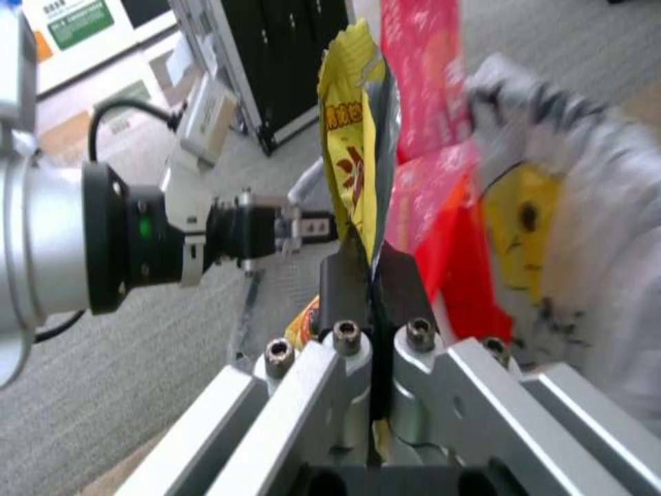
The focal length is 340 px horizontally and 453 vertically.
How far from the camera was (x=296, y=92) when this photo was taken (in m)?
1.250

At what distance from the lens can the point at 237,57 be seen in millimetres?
1130

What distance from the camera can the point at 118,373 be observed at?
2.696 feet

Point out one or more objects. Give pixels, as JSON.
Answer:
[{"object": "yellow snack wrapper", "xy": [352, 158]}]

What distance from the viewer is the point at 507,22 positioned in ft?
4.124

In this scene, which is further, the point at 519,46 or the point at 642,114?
the point at 519,46

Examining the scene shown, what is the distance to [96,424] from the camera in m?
0.745

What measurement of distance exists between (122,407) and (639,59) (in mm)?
1414

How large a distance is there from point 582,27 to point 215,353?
130.0cm

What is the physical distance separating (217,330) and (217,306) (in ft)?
0.215

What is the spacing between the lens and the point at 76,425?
763 mm

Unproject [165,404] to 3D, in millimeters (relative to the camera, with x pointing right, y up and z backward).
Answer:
(-363, -256, -720)

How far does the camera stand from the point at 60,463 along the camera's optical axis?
71.0cm

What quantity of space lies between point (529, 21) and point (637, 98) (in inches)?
23.19

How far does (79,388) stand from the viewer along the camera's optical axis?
83.3cm

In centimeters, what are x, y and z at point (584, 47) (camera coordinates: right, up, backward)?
(74.4, 44.2, -96.6)
